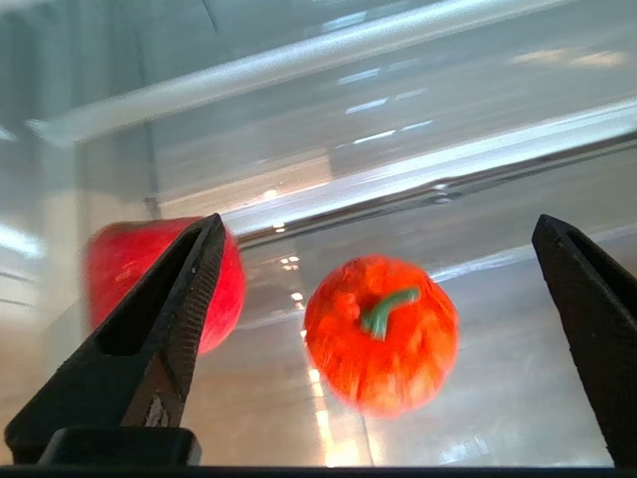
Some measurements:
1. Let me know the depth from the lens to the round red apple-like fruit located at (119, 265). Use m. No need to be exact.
0.21 m or so.
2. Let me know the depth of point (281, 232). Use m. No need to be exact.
0.34 m or so.
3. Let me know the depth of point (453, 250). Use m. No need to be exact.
0.32 m or so.
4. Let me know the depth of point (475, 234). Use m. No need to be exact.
0.32 m or so.
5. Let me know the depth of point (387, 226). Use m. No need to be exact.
0.33 m or so.
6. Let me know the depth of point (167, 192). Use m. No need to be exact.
0.31 m or so.
